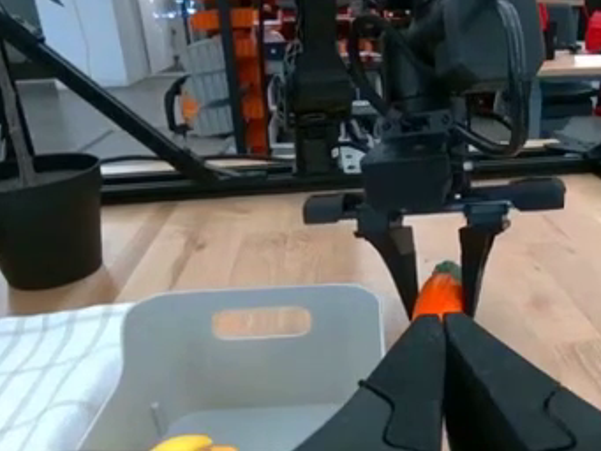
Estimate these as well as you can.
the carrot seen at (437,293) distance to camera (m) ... 0.38
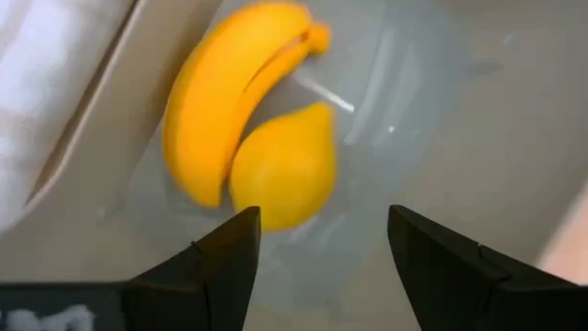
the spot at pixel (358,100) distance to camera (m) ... 0.15
